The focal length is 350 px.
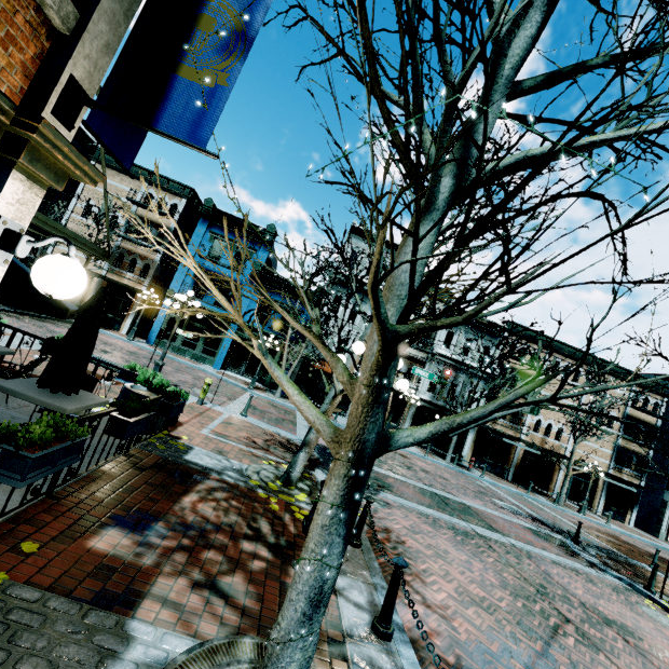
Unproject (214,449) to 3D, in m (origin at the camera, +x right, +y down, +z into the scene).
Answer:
(-2.91, 2.77, 8.30)

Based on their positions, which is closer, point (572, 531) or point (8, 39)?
point (8, 39)

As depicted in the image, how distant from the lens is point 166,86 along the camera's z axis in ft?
8.38

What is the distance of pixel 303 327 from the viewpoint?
3.19 metres

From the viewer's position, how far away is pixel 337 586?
4728mm

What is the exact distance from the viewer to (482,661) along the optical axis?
4.59 m

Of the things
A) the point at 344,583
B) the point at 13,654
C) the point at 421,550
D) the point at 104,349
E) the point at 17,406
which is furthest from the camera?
the point at 104,349

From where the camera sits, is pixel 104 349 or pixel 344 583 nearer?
pixel 344 583

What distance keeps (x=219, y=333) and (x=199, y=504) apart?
21.0 meters

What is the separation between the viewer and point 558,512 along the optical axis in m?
21.4

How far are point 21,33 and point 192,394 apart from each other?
13.3 meters

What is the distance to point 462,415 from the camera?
231 centimetres

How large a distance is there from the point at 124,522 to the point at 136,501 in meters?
0.57

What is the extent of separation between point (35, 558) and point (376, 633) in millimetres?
3740

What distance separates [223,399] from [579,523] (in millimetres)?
15780

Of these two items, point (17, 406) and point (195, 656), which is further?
point (17, 406)

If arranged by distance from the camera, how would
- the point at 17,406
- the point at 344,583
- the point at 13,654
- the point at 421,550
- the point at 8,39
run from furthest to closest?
the point at 421,550, the point at 17,406, the point at 344,583, the point at 13,654, the point at 8,39

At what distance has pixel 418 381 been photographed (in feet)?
84.4

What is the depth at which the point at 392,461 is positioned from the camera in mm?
16620

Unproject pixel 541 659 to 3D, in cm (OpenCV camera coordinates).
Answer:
(307, 484, 516)

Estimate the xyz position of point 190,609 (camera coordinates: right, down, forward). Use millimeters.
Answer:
(-1449, 2757, 3444)

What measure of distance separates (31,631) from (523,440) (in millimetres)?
30708

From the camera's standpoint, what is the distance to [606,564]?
12.6 metres
